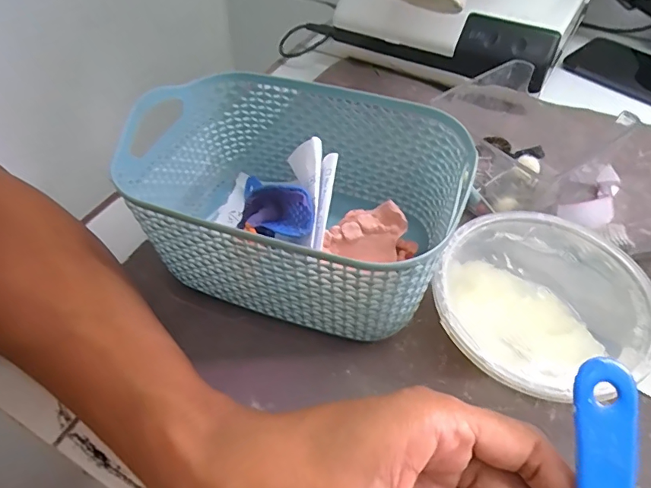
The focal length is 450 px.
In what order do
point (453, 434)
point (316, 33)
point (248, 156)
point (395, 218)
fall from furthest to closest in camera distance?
point (316, 33) → point (248, 156) → point (395, 218) → point (453, 434)

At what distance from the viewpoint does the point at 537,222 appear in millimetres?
252

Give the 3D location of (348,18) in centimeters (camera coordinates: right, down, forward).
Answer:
(2.1, -20.1, 40.4)

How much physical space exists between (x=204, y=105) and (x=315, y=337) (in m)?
0.154

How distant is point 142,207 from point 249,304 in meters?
0.077

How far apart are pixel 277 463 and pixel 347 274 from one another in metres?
0.076

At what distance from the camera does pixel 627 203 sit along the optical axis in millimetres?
318

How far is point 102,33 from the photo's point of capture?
447 millimetres

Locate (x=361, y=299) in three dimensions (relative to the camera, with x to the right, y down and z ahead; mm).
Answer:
(16, 25, 203)

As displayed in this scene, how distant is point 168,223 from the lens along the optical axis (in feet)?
0.673

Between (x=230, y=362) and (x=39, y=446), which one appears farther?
(x=39, y=446)

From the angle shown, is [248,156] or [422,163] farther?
[248,156]

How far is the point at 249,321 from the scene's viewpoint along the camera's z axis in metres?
0.255

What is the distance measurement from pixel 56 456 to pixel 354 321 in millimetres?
723

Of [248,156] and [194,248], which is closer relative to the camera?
[194,248]

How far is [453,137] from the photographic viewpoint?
243 millimetres

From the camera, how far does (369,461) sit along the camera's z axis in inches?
5.87

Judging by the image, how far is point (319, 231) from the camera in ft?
0.784

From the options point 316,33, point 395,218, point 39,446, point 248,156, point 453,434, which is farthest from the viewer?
point 39,446

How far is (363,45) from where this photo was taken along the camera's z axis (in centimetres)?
41.6

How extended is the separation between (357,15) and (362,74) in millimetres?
49

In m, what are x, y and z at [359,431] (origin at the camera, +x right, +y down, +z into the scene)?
(0.012, 0.064, 0.155)

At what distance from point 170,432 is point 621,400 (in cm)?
15.9
